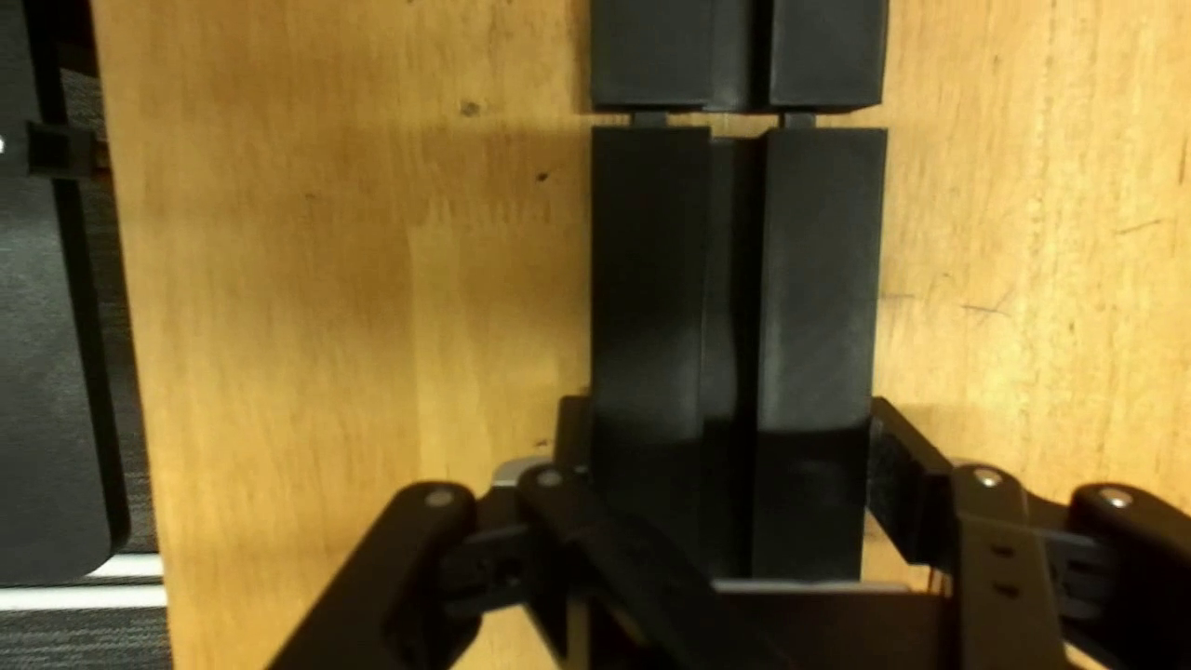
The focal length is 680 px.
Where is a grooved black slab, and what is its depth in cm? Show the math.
Pixel: (824, 180)
Endpoints: (761, 351), (872, 355)
Size in the image = √((872 − 761)² + (355 − 351)²) = 111 px
Real size ≈ 2.6 cm
Depth = focal length × real size / size in the image = 680 × 2.6 / 111 = 15.9 cm
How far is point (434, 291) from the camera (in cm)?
16.7
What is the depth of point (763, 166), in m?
0.150
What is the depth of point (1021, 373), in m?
0.179
